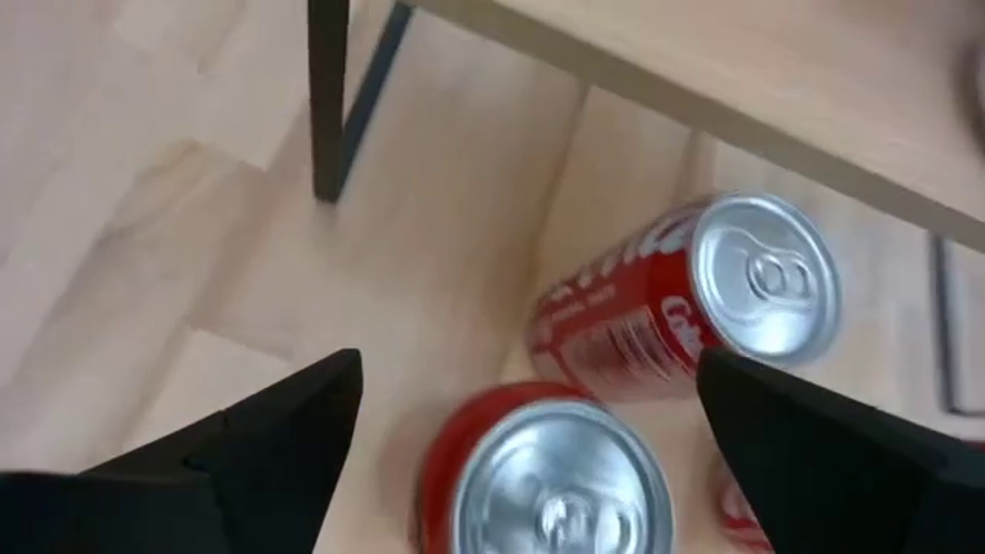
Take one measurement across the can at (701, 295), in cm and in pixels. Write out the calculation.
Real size: about 13.1 cm
Opposite edges: (526, 344), (832, 259)
Size in the image = sqrt((832 - 526)^2 + (344 - 259)^2) = 318 px
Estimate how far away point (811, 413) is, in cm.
7.3
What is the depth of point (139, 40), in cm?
22.6
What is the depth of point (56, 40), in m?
0.21
